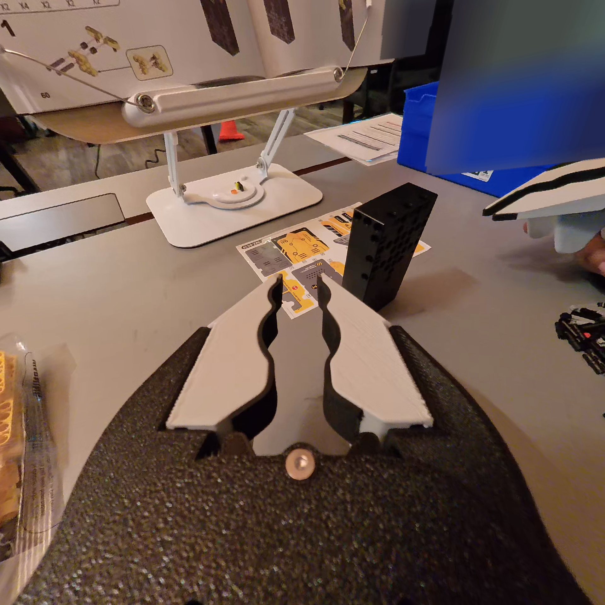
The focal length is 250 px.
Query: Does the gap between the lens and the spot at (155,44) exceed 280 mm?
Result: nope
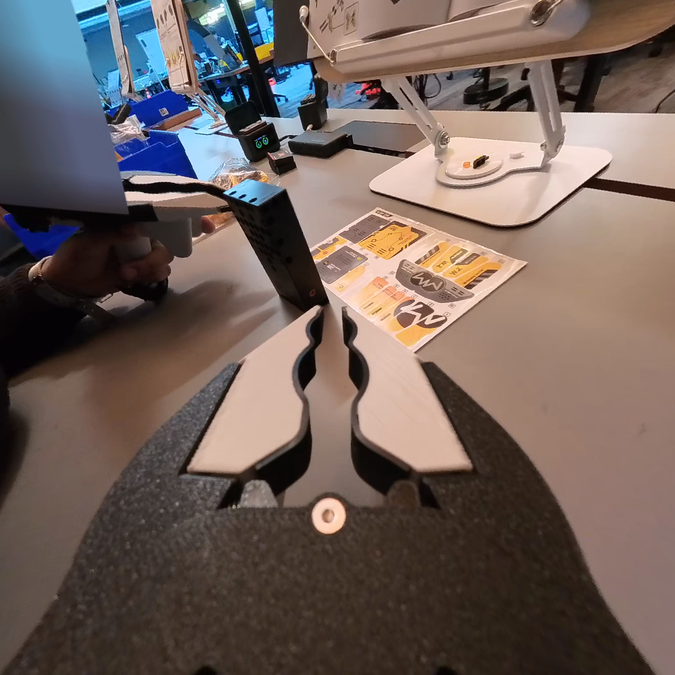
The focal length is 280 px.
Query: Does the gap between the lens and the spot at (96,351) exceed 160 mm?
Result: yep
